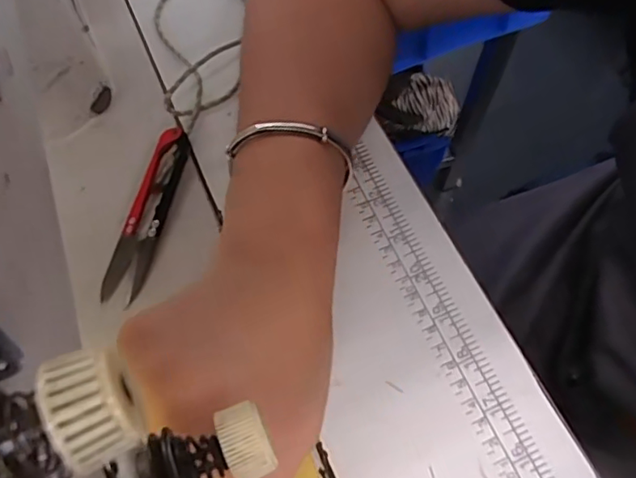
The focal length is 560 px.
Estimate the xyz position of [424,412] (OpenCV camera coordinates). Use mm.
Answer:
(52, 85, 275)

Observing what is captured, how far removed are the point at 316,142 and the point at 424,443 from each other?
0.15m

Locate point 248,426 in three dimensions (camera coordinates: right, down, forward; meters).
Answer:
(-0.018, 0.049, 0.149)

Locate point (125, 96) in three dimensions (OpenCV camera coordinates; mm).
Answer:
(-123, -90, 358)

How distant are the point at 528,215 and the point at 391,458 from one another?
0.958 feet

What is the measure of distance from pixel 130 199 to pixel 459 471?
233 millimetres

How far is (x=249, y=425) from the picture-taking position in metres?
0.15

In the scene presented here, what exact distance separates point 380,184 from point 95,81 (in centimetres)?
18.2

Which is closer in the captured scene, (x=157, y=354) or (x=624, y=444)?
(x=157, y=354)

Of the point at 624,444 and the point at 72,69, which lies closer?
the point at 72,69

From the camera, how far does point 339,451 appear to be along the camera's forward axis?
268 mm

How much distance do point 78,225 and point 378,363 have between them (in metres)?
0.19

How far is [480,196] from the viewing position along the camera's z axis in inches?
45.49

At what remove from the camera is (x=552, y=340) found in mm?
449

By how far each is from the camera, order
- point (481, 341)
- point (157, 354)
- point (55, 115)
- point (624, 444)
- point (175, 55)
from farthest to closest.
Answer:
point (624, 444) → point (175, 55) → point (55, 115) → point (481, 341) → point (157, 354)

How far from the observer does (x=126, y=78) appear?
36.4 centimetres

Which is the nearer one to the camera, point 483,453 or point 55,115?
point 483,453

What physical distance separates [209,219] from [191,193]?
0.068 ft

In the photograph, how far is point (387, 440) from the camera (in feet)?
0.89

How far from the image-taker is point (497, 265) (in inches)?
17.66

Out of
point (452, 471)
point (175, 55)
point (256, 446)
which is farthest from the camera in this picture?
point (175, 55)

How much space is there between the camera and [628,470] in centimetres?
41.0

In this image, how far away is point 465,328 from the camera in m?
0.29
